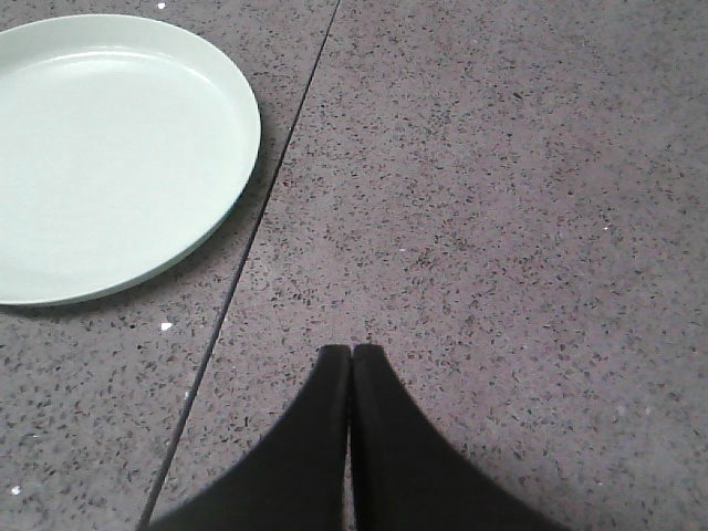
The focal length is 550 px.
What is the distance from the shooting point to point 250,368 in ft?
0.76

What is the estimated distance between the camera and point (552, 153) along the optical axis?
30.5cm

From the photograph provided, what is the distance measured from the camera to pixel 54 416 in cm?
21.6

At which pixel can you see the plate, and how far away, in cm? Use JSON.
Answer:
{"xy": [105, 149], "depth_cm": 28.7}

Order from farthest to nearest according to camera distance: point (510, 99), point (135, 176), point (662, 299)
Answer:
point (510, 99), point (135, 176), point (662, 299)

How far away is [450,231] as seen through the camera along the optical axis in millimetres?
273

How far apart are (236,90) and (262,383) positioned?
161 millimetres

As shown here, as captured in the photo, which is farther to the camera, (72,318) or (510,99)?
(510,99)

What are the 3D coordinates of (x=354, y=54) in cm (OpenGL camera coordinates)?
(0.4, 11.8, -34.1)

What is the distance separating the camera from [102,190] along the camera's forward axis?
0.27 metres

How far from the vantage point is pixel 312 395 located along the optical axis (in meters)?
0.09

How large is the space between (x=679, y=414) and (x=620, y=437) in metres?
0.03

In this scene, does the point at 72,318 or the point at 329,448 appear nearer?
the point at 329,448

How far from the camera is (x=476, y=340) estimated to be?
0.24 metres

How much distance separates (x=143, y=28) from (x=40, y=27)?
0.06 metres

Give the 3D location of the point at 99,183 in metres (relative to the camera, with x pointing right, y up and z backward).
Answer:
(-0.125, 0.030, -0.276)

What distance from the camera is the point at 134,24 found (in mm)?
316

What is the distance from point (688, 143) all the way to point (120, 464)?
1.090ft
